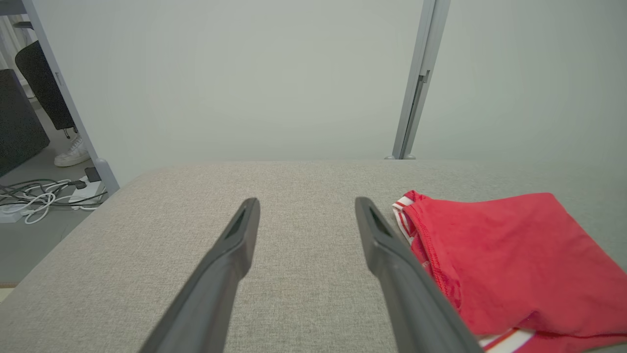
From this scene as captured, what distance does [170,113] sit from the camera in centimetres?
72.0

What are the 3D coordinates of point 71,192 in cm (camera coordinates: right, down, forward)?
(-111.6, 3.2, 106.6)

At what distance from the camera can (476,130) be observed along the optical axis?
776 millimetres

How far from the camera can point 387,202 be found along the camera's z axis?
353 mm

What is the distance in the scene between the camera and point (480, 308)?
189 millimetres

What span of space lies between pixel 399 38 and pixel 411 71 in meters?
0.095

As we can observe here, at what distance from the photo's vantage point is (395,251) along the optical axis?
0.075 m

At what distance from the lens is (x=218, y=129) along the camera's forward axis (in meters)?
0.751

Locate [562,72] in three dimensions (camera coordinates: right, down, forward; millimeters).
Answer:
(749, -340, 671)

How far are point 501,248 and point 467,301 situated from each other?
0.076 metres

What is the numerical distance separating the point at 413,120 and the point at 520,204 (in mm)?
550

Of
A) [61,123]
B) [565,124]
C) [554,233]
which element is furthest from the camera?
[61,123]

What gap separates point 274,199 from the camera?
0.365 m

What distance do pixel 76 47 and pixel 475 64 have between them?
110.8 cm

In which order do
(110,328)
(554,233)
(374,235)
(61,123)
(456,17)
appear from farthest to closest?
(61,123) > (456,17) > (554,233) > (110,328) > (374,235)

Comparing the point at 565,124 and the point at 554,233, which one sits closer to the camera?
the point at 554,233

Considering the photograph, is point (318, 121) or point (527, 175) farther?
point (318, 121)

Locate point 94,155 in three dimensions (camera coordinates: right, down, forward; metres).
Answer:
(-0.743, -0.105, 0.792)

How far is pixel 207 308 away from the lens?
0.197 feet

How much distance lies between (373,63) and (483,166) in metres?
0.398

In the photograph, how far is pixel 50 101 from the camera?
1.040 meters

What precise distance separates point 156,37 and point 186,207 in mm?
541

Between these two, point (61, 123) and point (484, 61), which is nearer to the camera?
point (484, 61)
